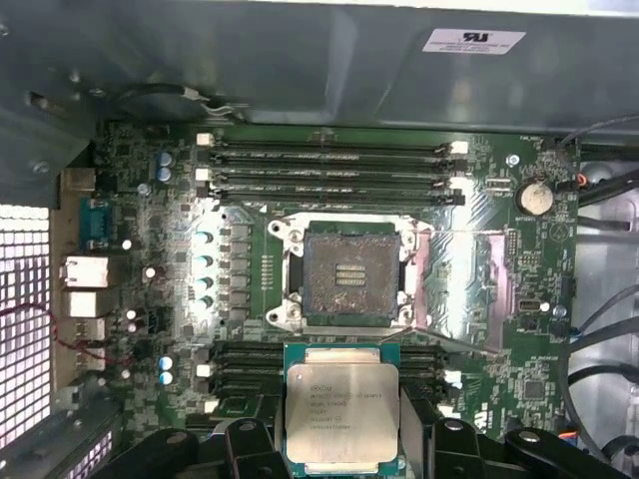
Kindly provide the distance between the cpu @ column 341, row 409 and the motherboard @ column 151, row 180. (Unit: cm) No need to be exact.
About 18 cm.
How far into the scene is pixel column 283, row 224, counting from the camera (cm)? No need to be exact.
About 25 cm.
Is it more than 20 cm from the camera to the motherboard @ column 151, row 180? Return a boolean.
True
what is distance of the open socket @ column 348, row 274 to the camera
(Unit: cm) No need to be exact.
About 25 cm.
